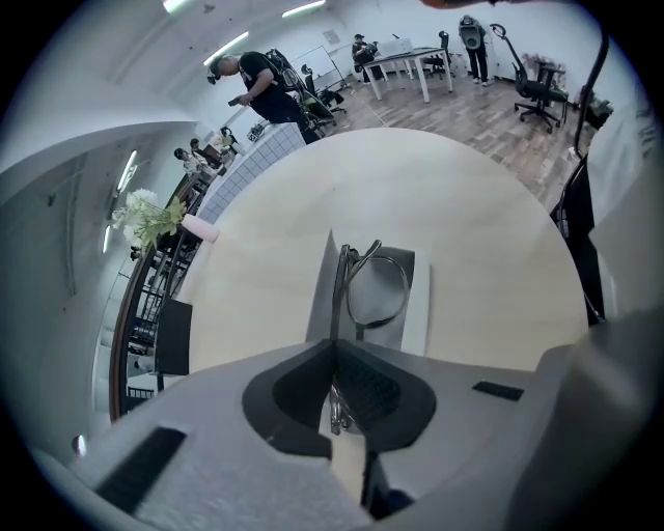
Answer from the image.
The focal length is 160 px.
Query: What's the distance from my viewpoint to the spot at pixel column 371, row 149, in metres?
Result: Close to 0.267 metres.
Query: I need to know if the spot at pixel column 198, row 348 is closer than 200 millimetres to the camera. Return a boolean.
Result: False
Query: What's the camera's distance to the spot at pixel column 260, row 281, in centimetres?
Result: Roughly 25.3 centimetres.
